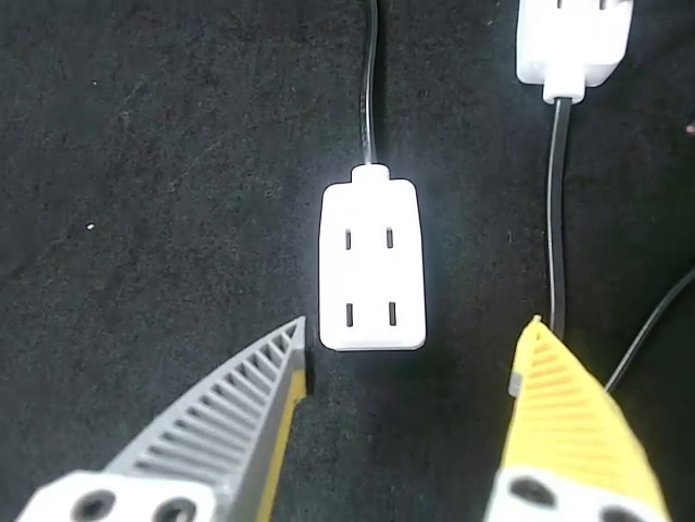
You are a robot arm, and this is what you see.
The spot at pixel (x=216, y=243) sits 6 inches from the camera.
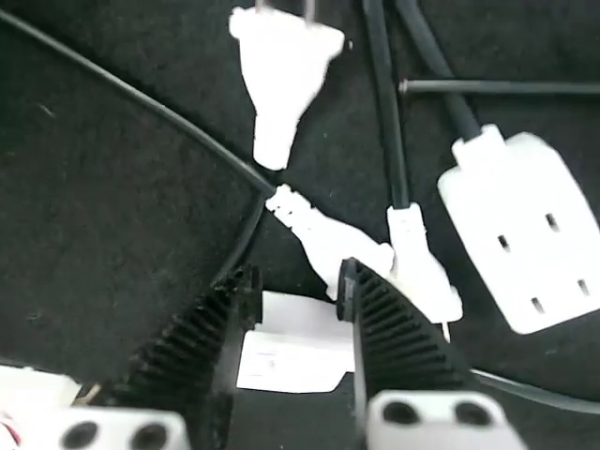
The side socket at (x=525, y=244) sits 4 inches from the camera.
